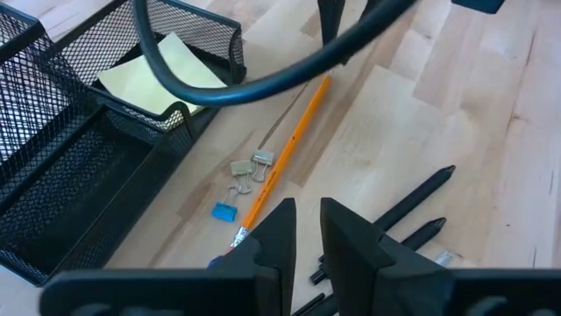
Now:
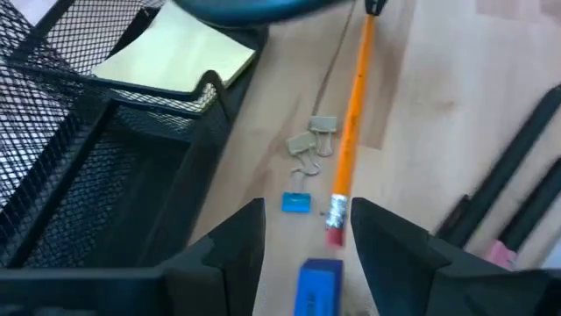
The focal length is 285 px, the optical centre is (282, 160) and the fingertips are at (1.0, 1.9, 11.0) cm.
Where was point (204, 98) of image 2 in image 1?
[169, 120]
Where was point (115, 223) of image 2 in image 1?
[83, 197]
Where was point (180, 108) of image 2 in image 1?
[151, 123]
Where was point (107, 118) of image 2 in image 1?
[97, 116]
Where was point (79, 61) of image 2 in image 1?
[85, 70]
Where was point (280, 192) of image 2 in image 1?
[214, 201]
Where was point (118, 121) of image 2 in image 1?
[105, 121]
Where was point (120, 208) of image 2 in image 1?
[90, 186]
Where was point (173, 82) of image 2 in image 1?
[153, 102]
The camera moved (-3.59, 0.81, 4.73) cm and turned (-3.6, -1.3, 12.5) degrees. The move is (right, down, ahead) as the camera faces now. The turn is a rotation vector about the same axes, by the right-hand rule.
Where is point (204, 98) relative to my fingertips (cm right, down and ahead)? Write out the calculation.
Match in image 1: (169, 120)
Lens distortion: small
With the camera's turn undone = (169, 120) rotated by (3.6, 1.3, -12.5) degrees = (168, 127)
Shift in x = 168 - 204 = -36 px
Pixels from centre = 168 - 282 = -114 px
Depth = (focal length * move right - pixels from centre * move ahead) / shift = (285 * (-3.59) - (-114) * 4.73) / (-36) = (-1023.15 - (-539.22)) / (-36) = -483.93 / (-36) = 13.4 cm
Right of the camera = (x - centre x) * depth / focal length = (204 - 282) * 13.4 / 285 = -3.7 cm
Down from the camera = (y - centre y) * depth / focal length = (98 - 160) * 13.4 / 285 = -2.9 cm
Offset = (right, down, depth) - fingertips = (-3.7, -2.9, 13.4) - (1.0, 1.9, 11.0) = (-4.7, -4.8, 2.4) cm
Is that point where the fingertips would close? no
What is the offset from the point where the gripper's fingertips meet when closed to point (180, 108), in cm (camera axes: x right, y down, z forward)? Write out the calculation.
Match in image 1: (151, 123)
Lens distortion: small
With the camera's turn undone = (151, 123) rotated by (3.6, 1.3, -12.5) degrees = (151, 134)
Shift in x = 151 - 180 = -29 px
Pixels from centre = 151 - 282 = -131 px
Depth = (focal length * move right - pixels from centre * move ahead) / shift = (285 * (-3.59) - (-131) * 4.73) / (-29) = (-1023.15 - (-619.63)) / (-29) = -403.52 / (-29) = 13.9 cm
Right of the camera = (x - centre x) * depth / focal length = (180 - 282) * 13.9 / 285 = -5.0 cm
Down from the camera = (y - centre y) * depth / focal length = (108 - 160) * 13.9 / 285 = -2.5 cm
Offset = (right, down, depth) - fingertips = (-5.0, -2.5, 13.9) - (1.0, 1.9, 11.0) = (-6.0, -4.4, 2.9) cm
Is that point where the fingertips would close? no
